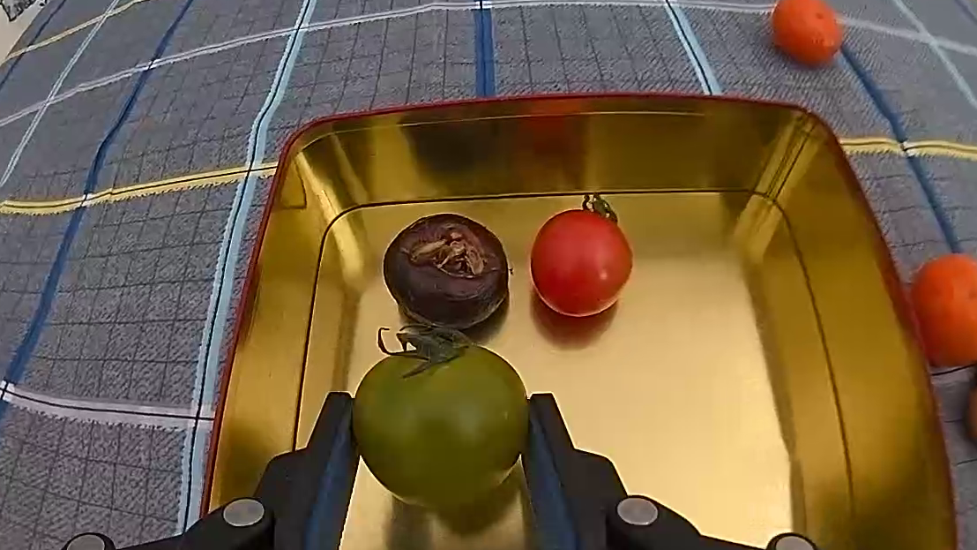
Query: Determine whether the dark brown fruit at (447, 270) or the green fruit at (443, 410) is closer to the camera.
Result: Going with the green fruit.
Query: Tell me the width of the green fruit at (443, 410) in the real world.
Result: Maybe 3.5 centimetres.
